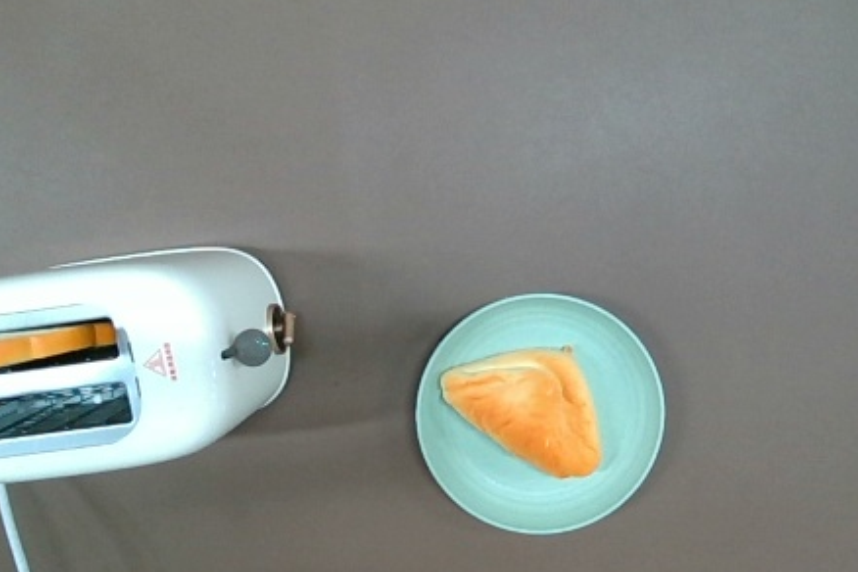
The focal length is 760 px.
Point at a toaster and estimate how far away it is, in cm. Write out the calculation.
Pixel: (198, 355)
Opposite edges: (68, 265), (102, 470)
Span in pixels = √((102 − 68)² + (470 − 265)²) = 208 px
Physical span ≈ 13.1 cm
Distance from the camera = focal length × physical span ÷ span in pixels = 760 × 13.1 ÷ 208 = 47.9 cm
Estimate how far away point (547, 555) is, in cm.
65.2
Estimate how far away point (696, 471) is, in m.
0.640
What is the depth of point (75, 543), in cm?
65.4
